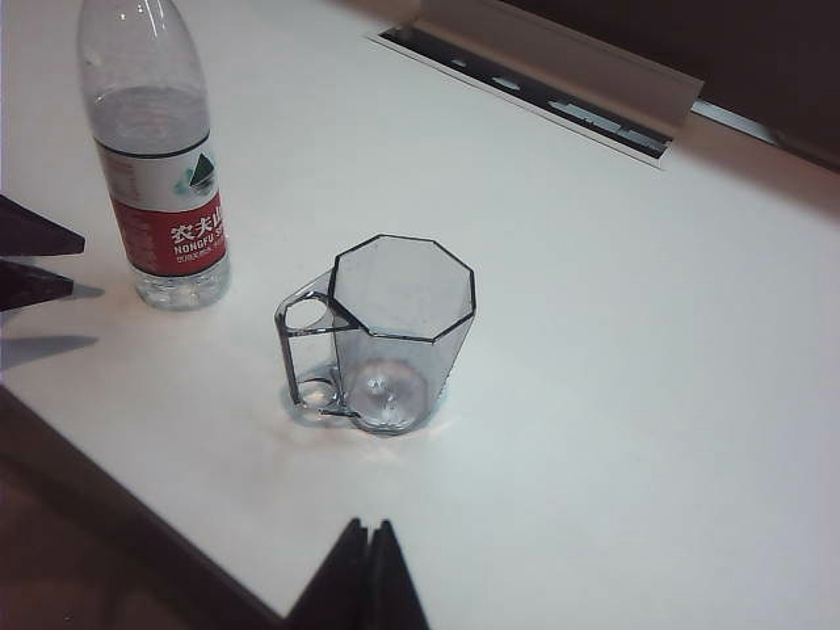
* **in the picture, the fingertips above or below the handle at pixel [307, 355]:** below
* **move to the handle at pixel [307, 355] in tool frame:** 8 centimeters to the left / 15 centimeters down / 27 centimeters forward
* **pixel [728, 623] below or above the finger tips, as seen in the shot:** below
